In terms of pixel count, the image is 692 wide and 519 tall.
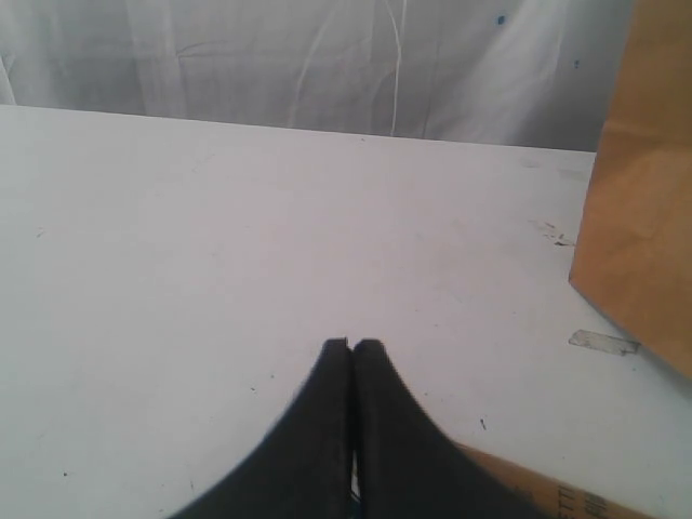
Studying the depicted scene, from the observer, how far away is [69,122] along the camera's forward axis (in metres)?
0.672

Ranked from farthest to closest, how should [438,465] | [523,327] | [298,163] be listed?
1. [298,163]
2. [523,327]
3. [438,465]

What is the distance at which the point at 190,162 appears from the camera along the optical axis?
0.606 m

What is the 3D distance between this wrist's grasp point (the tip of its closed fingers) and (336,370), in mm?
22

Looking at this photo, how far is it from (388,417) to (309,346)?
29.1 centimetres

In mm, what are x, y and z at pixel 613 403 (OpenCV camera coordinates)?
(175, 109, 350)

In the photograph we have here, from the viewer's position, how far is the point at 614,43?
734 mm

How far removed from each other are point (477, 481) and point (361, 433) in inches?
0.89

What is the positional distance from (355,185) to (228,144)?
179 millimetres

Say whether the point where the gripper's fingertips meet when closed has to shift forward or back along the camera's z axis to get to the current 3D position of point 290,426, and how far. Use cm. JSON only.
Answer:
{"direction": "back", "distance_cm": 3.9}

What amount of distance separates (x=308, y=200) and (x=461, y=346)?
239mm

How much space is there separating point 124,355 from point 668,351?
361mm

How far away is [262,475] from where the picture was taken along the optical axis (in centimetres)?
6.8

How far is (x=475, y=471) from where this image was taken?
70mm

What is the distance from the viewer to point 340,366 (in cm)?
10.0

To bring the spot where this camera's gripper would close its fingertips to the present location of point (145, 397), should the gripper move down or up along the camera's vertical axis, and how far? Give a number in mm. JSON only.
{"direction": "down", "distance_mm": 65}

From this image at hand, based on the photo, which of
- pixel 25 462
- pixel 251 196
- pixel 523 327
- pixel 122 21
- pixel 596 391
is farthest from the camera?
pixel 122 21

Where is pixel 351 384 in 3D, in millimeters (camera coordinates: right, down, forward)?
(1, 26, 94)

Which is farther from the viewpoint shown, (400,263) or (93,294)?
(400,263)

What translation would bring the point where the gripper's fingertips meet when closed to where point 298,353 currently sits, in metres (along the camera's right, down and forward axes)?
(-0.032, 0.048, 0.243)

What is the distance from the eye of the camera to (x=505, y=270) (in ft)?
1.553

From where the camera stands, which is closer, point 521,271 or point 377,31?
point 521,271

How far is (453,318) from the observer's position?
40.9 centimetres

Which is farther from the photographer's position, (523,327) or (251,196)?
(251,196)

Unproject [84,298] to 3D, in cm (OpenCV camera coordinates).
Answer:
(-18.8, 4.6, 39.0)

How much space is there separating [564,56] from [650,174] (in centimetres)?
43.4

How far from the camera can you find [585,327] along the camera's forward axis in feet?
1.366
